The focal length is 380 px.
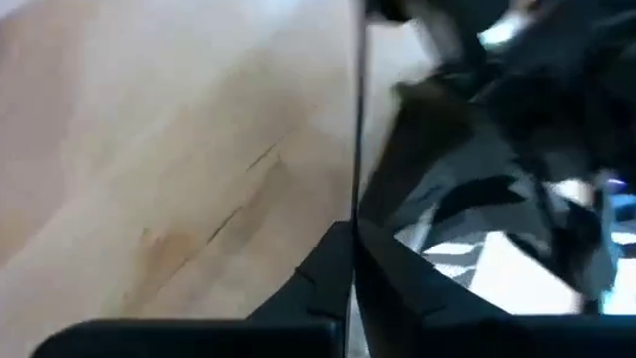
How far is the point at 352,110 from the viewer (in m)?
0.200

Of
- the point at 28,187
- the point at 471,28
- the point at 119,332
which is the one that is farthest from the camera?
the point at 471,28

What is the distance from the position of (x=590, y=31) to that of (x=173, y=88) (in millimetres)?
143

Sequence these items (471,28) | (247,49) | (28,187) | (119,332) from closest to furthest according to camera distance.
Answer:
(119,332)
(28,187)
(471,28)
(247,49)

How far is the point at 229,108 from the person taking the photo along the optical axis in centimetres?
15.2

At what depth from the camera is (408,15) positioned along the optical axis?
152 millimetres

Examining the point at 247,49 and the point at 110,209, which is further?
the point at 247,49

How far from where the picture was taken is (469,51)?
0.427 ft

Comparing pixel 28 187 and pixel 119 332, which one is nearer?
pixel 119 332

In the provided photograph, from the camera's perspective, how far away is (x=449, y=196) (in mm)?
152

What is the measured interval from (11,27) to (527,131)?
16.9 centimetres

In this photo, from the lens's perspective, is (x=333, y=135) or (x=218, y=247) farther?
(x=333, y=135)

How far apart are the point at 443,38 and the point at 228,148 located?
89 millimetres

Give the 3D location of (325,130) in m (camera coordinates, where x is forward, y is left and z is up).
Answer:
(0.186, -0.004, 0.023)

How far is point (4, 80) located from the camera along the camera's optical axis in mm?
105

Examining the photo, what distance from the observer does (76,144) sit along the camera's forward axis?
0.378 feet

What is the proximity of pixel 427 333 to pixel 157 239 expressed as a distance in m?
0.102

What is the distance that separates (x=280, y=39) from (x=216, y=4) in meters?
0.032

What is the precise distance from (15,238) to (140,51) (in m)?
0.068

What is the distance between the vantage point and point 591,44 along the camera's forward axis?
0.405ft

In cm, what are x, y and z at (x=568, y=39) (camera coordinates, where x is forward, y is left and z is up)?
(12.5, -8.3, 4.7)

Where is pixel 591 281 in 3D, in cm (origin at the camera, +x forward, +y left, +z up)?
(17.2, -12.4, -4.7)

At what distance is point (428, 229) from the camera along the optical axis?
15.6 cm
